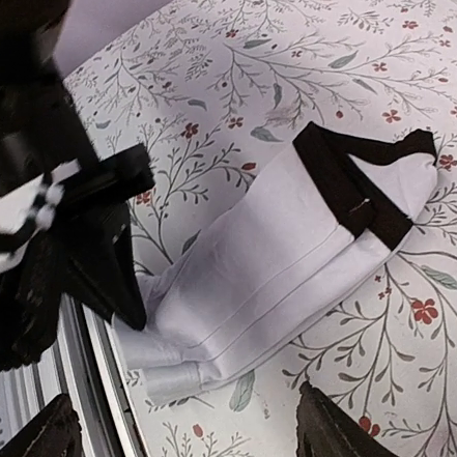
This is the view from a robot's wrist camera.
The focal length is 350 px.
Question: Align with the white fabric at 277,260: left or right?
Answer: right

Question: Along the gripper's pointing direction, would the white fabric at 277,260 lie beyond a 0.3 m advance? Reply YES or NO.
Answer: NO

